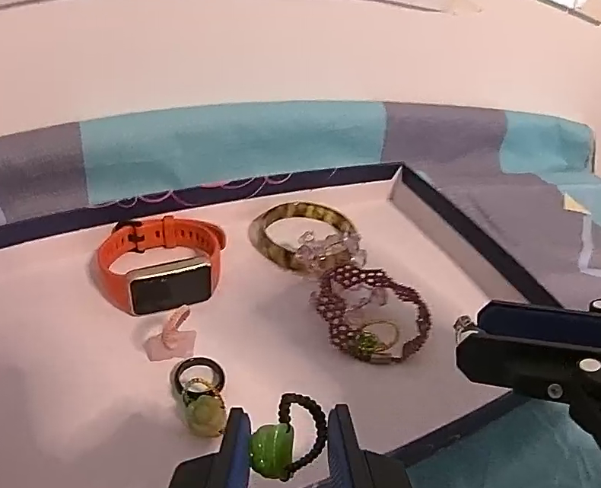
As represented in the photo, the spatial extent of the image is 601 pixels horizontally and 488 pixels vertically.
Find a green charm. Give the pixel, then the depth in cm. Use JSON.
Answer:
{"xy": [198, 394], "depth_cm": 18.3}

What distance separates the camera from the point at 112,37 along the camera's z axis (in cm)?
28.5

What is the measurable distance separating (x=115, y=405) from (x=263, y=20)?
28.5 centimetres

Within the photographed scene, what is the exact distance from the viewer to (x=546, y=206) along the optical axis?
0.392 metres

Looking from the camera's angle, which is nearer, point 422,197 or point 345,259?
point 345,259

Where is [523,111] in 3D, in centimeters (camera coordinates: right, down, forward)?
(26.5, -16.5, 50.3)

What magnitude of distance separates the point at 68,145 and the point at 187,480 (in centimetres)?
27.5

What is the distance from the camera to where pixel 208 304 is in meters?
0.236

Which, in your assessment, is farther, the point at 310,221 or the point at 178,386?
the point at 310,221

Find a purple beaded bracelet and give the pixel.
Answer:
(377, 310)

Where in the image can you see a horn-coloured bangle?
[305,242]

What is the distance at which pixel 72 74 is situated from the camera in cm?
28.6

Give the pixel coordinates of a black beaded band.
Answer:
(278, 448)

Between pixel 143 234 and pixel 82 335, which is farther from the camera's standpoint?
pixel 143 234

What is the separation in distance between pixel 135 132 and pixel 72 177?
55mm

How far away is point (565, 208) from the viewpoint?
0.401 metres

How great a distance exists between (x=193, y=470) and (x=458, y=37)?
44.3 centimetres

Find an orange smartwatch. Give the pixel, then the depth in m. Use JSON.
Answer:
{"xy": [160, 269], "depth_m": 0.214}

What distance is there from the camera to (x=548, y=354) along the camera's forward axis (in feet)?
0.432

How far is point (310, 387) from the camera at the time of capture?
0.203 meters

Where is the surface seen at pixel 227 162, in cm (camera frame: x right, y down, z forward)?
(-5.6, -6.3, 35.5)

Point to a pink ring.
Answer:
[172, 337]

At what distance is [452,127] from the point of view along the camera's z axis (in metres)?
0.444
